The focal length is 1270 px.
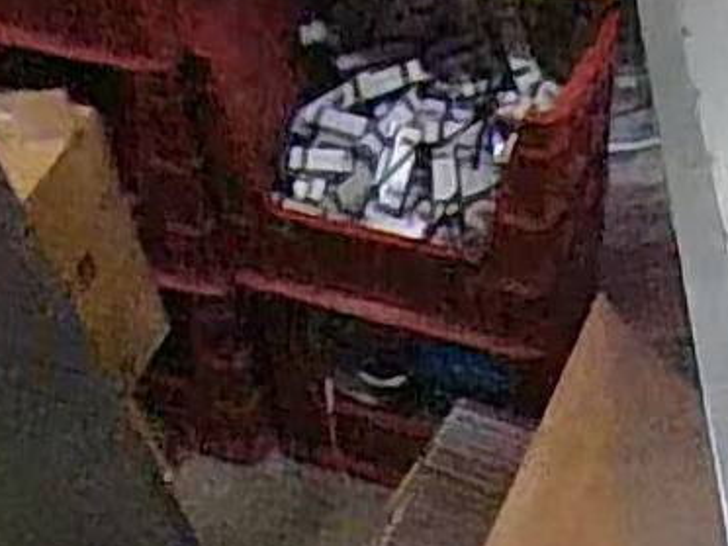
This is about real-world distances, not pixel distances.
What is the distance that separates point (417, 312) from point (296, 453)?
1.314 feet

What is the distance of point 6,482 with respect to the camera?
1.624 m

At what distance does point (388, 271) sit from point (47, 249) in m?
0.388

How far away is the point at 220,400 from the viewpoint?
1.753 metres

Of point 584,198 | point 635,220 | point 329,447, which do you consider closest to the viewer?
point 584,198

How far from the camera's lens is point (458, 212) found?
140.2 cm

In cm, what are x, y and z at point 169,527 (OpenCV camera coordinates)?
(-24.7, 32.3, 161.2)

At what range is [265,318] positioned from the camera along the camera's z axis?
1.587m

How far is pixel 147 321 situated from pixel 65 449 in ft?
0.680

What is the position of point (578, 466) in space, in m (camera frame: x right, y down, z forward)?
(0.132, 0.120, 0.775)

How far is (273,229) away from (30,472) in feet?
1.493

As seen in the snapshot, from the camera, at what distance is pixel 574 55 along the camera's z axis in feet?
4.546

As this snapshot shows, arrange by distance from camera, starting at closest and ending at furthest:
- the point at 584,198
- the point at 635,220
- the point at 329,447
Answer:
the point at 584,198, the point at 635,220, the point at 329,447

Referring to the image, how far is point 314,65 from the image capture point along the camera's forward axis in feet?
5.256

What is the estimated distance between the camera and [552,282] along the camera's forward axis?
4.340 ft

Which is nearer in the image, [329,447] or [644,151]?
[644,151]

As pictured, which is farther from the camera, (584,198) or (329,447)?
(329,447)

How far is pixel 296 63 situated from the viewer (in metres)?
1.585

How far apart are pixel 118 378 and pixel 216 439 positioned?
0.265m

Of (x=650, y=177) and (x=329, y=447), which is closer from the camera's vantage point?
(x=650, y=177)

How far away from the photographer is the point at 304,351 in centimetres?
160.5

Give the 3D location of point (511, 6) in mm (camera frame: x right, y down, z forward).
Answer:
(164, -294, 1408)

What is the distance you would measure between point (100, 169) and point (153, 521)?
0.463 meters
